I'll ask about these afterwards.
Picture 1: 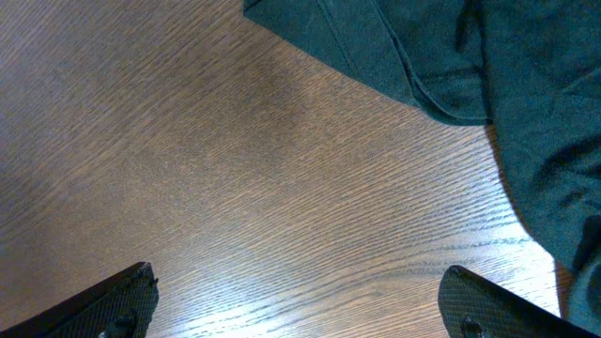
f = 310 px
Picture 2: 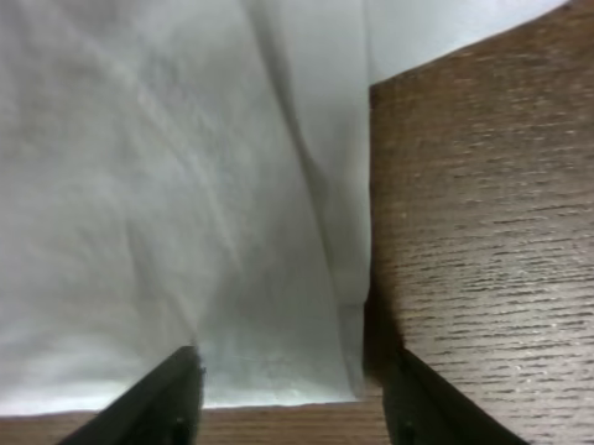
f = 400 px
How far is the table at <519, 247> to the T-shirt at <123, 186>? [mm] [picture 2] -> 87
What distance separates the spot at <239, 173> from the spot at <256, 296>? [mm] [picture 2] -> 30
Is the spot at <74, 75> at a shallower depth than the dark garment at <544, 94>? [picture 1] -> No.
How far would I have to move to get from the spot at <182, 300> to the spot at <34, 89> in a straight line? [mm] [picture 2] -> 57
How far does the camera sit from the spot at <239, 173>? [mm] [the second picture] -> 85
